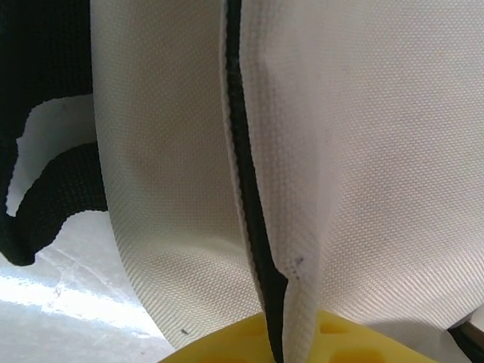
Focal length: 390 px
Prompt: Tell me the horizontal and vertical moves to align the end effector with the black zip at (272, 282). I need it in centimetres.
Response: Left by 0.4 centimeters / up by 2.8 centimeters.

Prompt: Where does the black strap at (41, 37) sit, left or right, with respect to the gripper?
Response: Left.

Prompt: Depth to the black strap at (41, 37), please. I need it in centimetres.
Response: 9.4 centimeters.

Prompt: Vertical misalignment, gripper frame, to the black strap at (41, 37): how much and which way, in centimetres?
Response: Up by 6.3 centimeters.

